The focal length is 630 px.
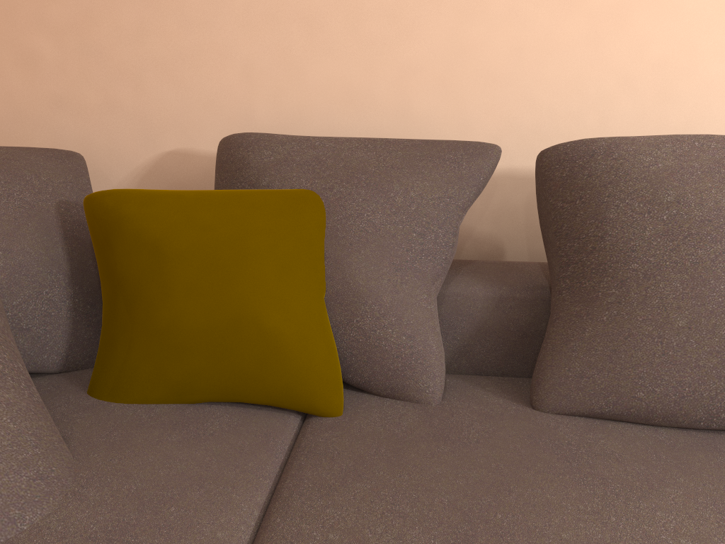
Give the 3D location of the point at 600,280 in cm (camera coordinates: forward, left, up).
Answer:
(129, -49, -2)

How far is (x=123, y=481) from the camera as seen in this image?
1040 mm

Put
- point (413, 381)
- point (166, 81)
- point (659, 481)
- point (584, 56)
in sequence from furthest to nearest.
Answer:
point (166, 81), point (584, 56), point (413, 381), point (659, 481)

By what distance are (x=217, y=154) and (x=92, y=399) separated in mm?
736

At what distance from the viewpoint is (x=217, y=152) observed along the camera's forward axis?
1728mm

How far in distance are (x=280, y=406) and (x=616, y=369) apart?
68cm

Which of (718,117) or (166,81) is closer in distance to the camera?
(718,117)

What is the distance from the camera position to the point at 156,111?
193cm

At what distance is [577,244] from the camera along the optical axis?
4.40 feet

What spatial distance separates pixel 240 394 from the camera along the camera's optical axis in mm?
1301

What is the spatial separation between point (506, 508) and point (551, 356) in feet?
1.43

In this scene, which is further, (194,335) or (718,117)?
(718,117)

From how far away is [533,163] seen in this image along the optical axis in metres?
1.84

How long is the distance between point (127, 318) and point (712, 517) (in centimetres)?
113

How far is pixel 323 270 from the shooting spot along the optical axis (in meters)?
1.39

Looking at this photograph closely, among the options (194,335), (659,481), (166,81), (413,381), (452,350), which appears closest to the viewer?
(659,481)

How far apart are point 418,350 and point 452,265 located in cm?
37

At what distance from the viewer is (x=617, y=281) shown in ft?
4.16

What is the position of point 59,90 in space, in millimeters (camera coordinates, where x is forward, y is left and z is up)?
(1942, 938, 562)

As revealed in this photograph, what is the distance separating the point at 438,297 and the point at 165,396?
0.66 metres

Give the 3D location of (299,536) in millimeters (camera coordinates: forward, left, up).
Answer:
(951, 95, -400)

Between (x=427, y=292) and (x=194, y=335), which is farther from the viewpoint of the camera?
(x=427, y=292)

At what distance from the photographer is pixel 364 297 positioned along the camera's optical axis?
1.37 metres
